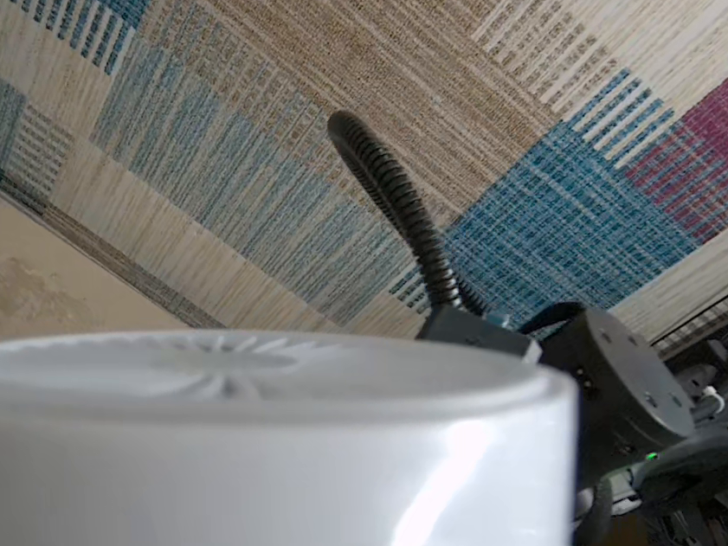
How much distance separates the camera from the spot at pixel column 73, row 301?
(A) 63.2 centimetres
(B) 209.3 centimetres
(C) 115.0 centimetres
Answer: (A)
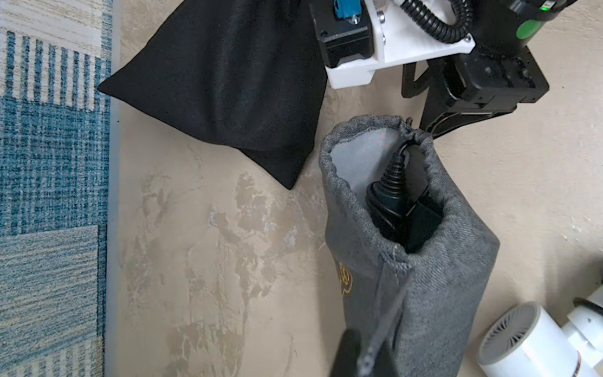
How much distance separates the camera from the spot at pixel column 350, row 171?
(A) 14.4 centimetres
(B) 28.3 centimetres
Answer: (B)
